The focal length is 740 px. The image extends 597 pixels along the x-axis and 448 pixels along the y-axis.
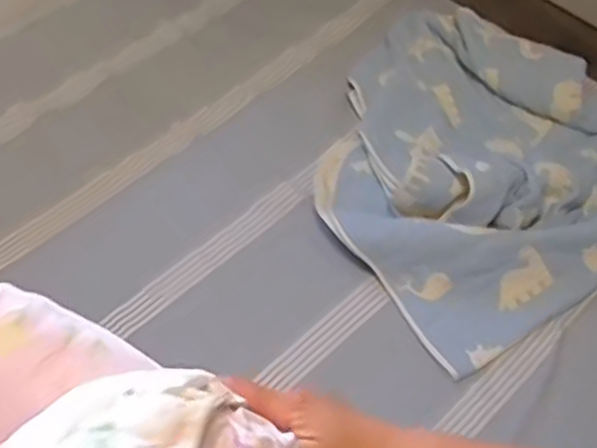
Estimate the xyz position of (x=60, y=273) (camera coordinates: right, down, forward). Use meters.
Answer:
(-0.400, 0.088, 1.291)

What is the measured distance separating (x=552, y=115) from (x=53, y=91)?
877mm

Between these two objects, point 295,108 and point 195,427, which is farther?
point 295,108

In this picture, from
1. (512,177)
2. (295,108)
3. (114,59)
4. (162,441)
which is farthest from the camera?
(114,59)

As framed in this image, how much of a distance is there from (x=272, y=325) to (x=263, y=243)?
0.459ft

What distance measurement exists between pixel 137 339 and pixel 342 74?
0.589 meters

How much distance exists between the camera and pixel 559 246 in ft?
3.567

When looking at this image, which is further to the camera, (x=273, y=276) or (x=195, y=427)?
(x=273, y=276)

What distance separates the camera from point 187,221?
132.3 centimetres

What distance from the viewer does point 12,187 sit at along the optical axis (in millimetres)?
1329

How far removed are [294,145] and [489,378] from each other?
510 millimetres

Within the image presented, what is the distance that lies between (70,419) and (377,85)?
42.94 inches

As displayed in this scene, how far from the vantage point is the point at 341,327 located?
119.1 centimetres

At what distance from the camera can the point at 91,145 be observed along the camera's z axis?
4.405 feet

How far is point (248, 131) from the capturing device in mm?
1283

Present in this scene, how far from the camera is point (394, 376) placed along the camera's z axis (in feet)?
3.883

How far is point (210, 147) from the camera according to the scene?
129.9cm

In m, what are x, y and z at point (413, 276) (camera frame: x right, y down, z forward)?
(0.176, 0.081, 1.114)

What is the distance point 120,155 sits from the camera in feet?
4.346

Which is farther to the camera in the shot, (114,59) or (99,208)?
(114,59)

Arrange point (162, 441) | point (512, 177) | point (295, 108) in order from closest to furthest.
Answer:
point (162, 441), point (512, 177), point (295, 108)

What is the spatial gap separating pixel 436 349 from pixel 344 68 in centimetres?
56.6

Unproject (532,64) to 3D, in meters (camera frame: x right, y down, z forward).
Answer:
(0.420, -0.284, 1.323)
